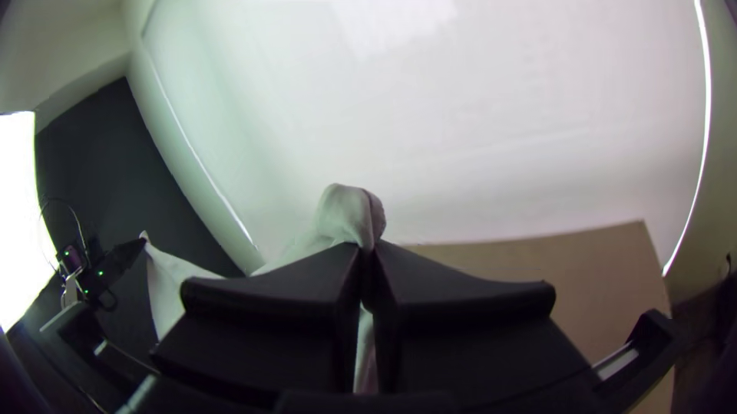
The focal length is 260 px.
depth from camera for pixel x=299, y=209
Use m. No need to be exact. Answer in a sentence.
=> I'd say 0.94 m.
How far away from the viewer does pixel x=485, y=128 sit (m)? No need to be exact. Answer in a sentence.
=> The depth is 0.51 m.
Give an estimate of the distance between pixel x=299, y=209 and pixel x=355, y=245. Use m. No need to be exact. Tell me briefly.
=> Looks like 0.89 m.
Please tell me whether pixel x=361, y=17 or pixel x=561, y=47 is farther from the camera. Answer in a sentence.
=> My answer is pixel x=361, y=17.
Please verify whether the lens is less than 0.2 m from pixel x=548, y=54.
=> No
Tell me the distance between pixel x=561, y=47 and pixel x=548, y=54. Use m. No need to be exact. Answer in a sentence.
=> It comes to 0.03 m.
